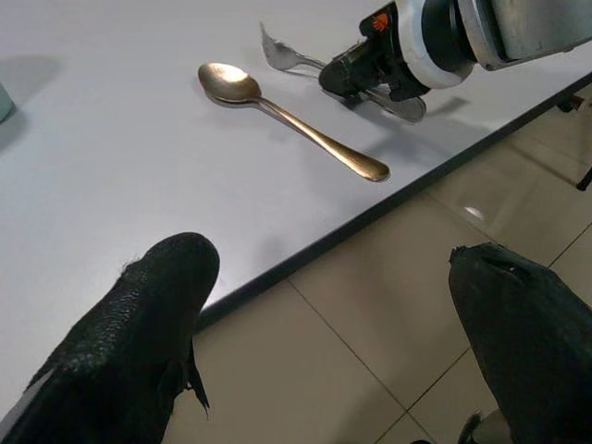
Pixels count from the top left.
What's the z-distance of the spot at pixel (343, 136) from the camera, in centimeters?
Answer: About 25.8 centimeters from the camera.
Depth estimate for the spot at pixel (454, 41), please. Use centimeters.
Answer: Roughly 19.0 centimeters from the viewpoint.
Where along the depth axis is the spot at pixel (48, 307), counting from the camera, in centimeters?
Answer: Roughly 17.4 centimeters.
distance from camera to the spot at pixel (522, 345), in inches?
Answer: Somewhere near 2.8 inches.
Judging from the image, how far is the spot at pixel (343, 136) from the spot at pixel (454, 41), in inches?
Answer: About 3.5 inches apart.
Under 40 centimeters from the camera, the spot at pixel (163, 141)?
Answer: Yes.
